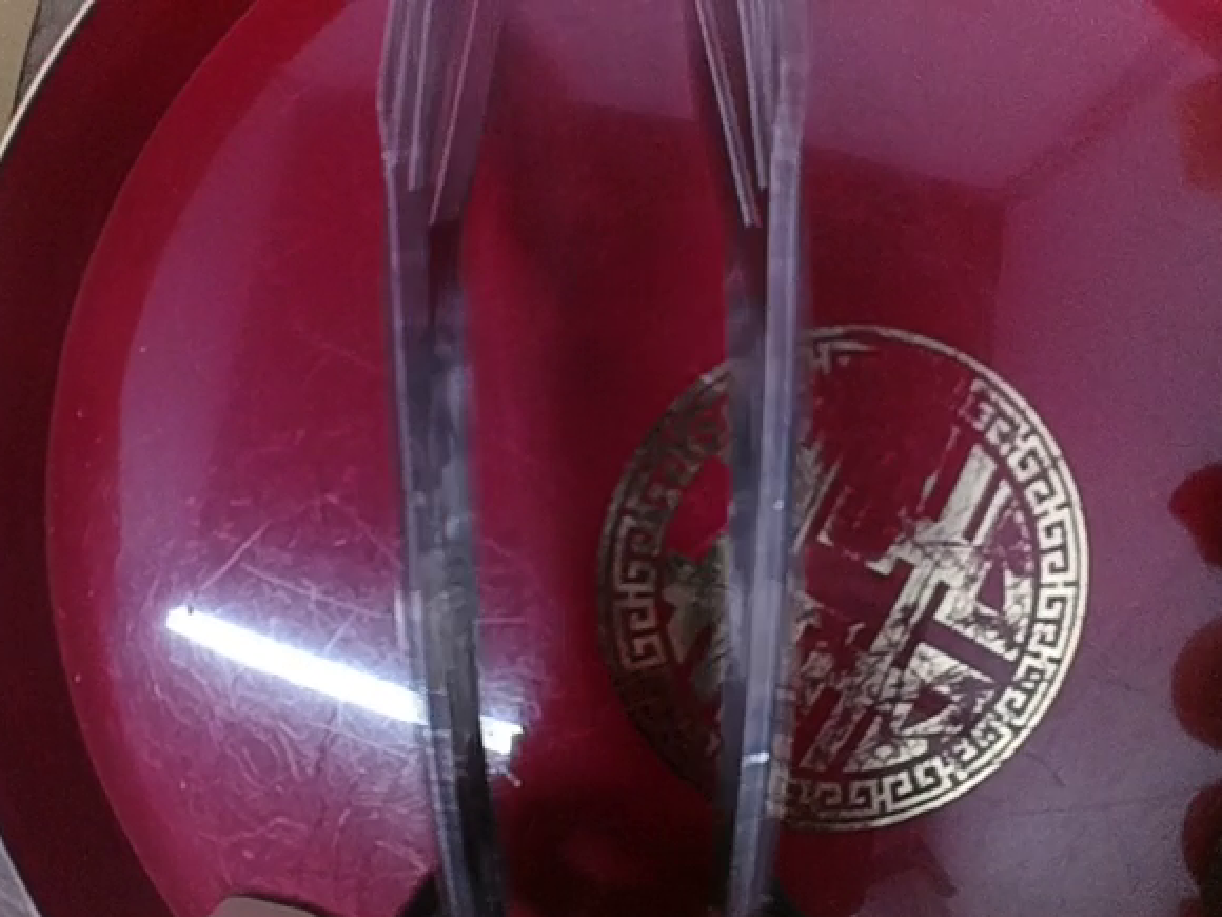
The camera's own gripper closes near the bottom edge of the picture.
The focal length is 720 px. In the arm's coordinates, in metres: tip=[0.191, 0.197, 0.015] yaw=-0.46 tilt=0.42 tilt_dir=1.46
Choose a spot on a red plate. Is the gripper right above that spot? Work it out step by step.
Red plate: at (1025, 633)
Spot straight below the gripper: (604, 867)
Error right in the picture: about 0.060 m
Error up in the picture: about 0.034 m
Picture right, in the arm's axes = (cos(yaw), sin(yaw)) = (cos(-0.46), sin(-0.46)) = (0.896, -0.444)
Picture up, in the arm's axes = (-sin(yaw), cos(yaw)) = (0.444, 0.896)
Move = error right * picture right + error up * picture up = 0.060 * (0.896, -0.444) + 0.034 * (0.444, 0.896) = (0.069, 0.004) m
Goal = tip + move = (0.191, 0.197) + (0.069, 0.004) = (0.260, 0.201) m
Distance to move = sqrt(0.069^2 + 0.004^2) = 0.069 m
Lined up (within 0.02 m)? 0.069 >= 0.02, so no
